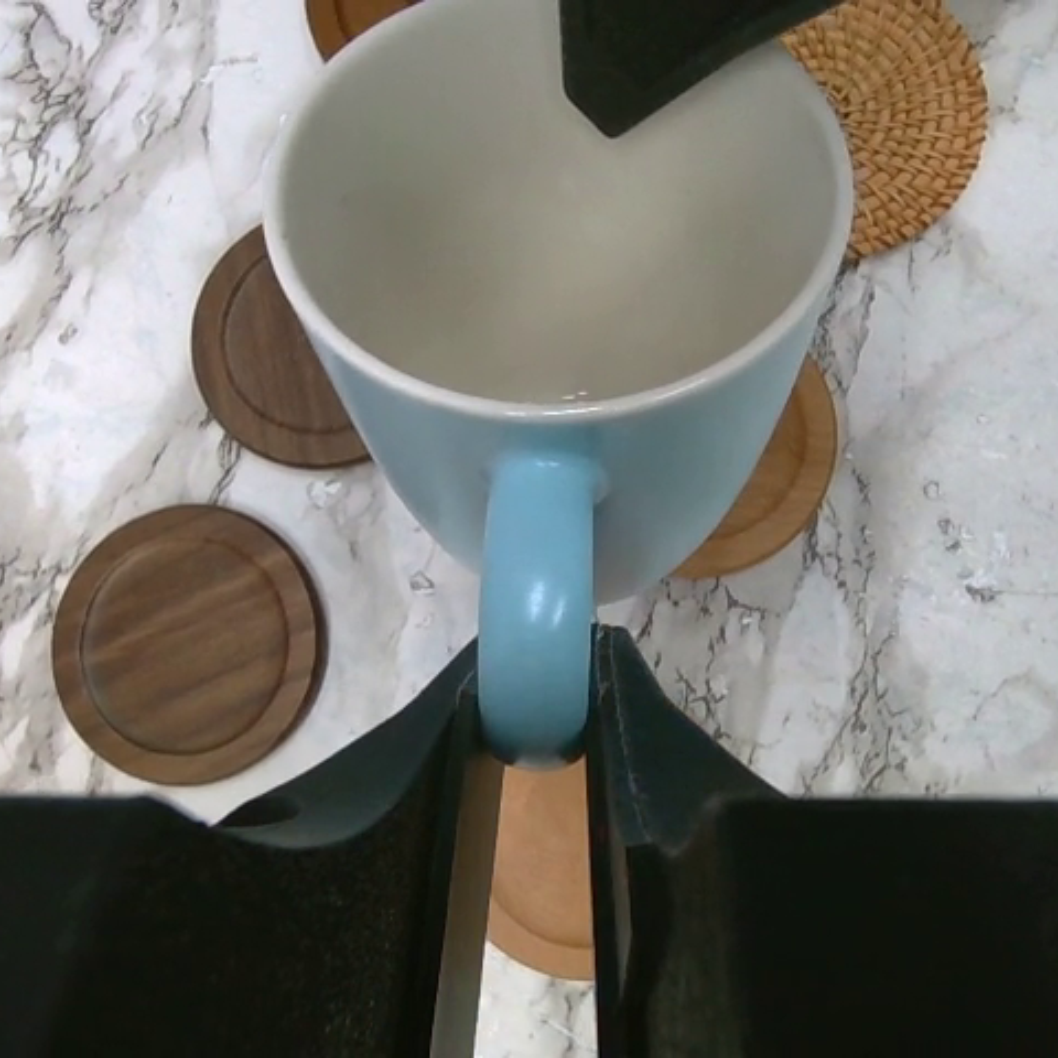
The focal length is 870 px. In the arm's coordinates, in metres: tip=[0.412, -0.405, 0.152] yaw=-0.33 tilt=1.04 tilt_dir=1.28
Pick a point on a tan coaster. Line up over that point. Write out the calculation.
Tan coaster: pixel (783, 494)
Going straight down, the gripper lands at: (546, 647)
Error right in the image ≈ 0.062 m
Error up in the image ≈ 0.051 m
Image right, in the arm's axes = (cos(yaw), sin(yaw)) = (cos(-0.33), sin(-0.33)) = (0.946, -0.324)
Image up, in the arm's axes = (-sin(yaw), cos(yaw)) = (0.324, 0.946)
Move = error right · image right + error up · image up = 0.062 · (0.946, -0.324) + 0.051 · (0.324, 0.946) = (0.075, 0.028) m
Target = tip + move = (0.412, -0.405) + (0.075, 0.028) = (0.487, -0.377) m
Distance to move = √(0.075² + 0.028²) = 0.080 m
Lined up to begin with (within 0.02 m)? 0.080 ≥ 0.02, so no
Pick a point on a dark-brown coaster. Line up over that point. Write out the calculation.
Dark-brown coaster: pixel (263, 384)
Going straight down, the gripper lands at: (546, 647)
Error right in the image ≈ -0.106 m
Error up in the image ≈ 0.091 m
Image right, in the arm's axes = (cos(yaw), sin(yaw)) = (cos(-0.33), sin(-0.33)) = (0.946, -0.324)
Image up, in the arm's axes = (-sin(yaw), cos(yaw)) = (0.324, 0.946)
Move = error right · image right + error up · image up = -0.106 · (0.946, -0.324) + 0.091 · (0.324, 0.946) = (-0.071, 0.120) m
Target = tip + move = (0.412, -0.405) + (-0.071, 0.120) = (0.341, -0.285) m
Distance to move = √((-0.071)² + 0.120²) = 0.139 m
Lined up to begin with (within 0.02 m)? 0.139 ≥ 0.02, so no
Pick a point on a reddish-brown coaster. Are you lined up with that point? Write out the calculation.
Reddish-brown coaster: pixel (190, 627)
Going straight down, the gripper lands at: (546, 647)
Error right in the image ≈ -0.128 m
Error up in the image ≈ 0.012 m
Image right, in the arm's axes = (cos(yaw), sin(yaw)) = (cos(-0.33), sin(-0.33)) = (0.946, -0.324)
Image up, in the arm's axes = (-sin(yaw), cos(yaw)) = (0.324, 0.946)
Move = error right · image right + error up · image up = -0.128 · (0.946, -0.324) + 0.012 · (0.324, 0.946) = (-0.117, 0.053) m
Target = tip + move = (0.412, -0.405) + (-0.117, 0.053) = (0.295, -0.352) m
Distance to move = √((-0.117)² + 0.053²) = 0.128 m
Lined up (within 0.02 m)? 0.128 ≥ 0.02, so no
